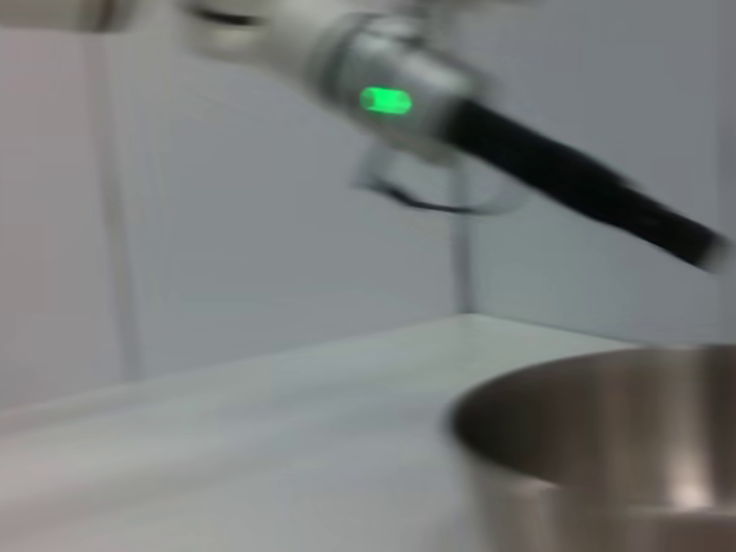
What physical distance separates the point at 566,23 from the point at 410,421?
427mm

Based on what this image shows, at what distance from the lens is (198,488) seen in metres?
0.52

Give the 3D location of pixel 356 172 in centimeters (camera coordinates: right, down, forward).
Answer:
(-1.3, -11.4, 92.4)

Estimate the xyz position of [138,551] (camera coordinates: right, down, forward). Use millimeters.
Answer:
(-121, 145, 445)

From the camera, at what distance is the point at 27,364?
0.78 meters

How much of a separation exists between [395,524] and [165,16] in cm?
56.8

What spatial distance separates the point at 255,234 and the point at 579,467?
0.53m

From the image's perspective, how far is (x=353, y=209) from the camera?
36.50 inches

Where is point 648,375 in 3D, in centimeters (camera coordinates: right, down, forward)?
(14.0, 5.0, 42.2)

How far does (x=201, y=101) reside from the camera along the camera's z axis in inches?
33.05

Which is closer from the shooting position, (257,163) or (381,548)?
(381,548)

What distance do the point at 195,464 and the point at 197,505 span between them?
0.07 meters

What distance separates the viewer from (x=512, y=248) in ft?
3.06

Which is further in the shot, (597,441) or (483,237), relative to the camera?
(483,237)

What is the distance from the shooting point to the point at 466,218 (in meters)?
1.00

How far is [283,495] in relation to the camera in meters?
0.50

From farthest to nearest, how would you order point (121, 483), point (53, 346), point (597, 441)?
point (53, 346), point (121, 483), point (597, 441)

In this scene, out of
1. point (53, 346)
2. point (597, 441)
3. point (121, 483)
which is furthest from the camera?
point (53, 346)

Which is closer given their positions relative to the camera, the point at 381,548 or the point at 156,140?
the point at 381,548

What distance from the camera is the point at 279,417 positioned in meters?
0.66

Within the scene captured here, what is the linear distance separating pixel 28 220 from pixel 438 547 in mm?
528

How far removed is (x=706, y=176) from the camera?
0.70 meters

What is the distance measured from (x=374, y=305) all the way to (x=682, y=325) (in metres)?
0.34
